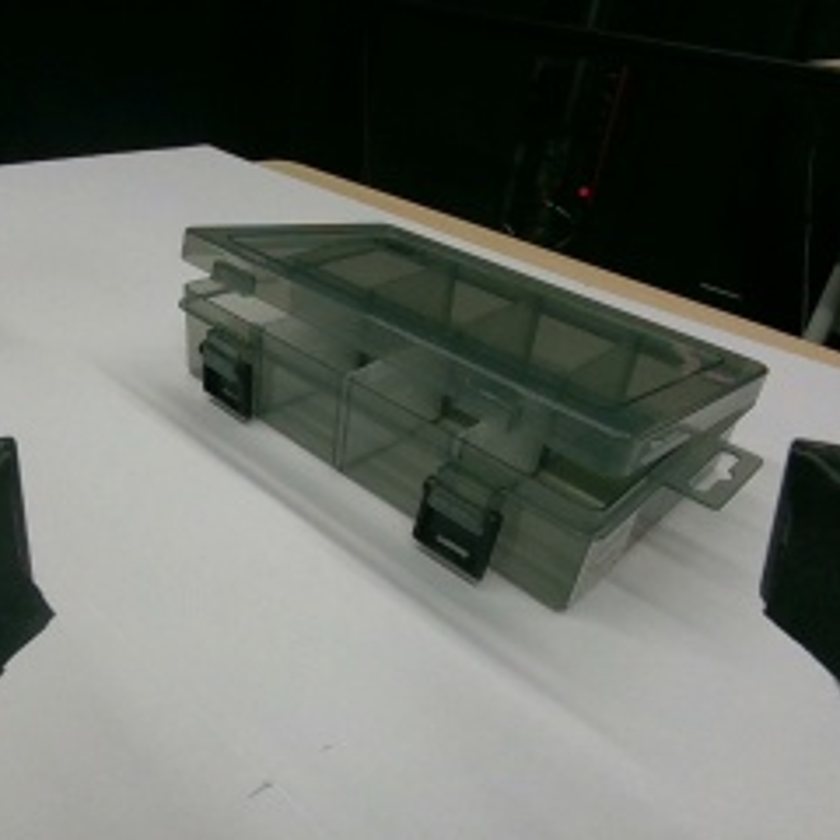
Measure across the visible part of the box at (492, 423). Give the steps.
Actual size: about 21.1 cm
Endpoints: (180, 307), (711, 506)
Apparent size = sqrt((711 - 180)^2 + (506 - 307)^2) = 567 px
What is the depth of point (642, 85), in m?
1.807
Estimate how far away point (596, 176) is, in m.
1.911
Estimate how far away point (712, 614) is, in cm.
24.0
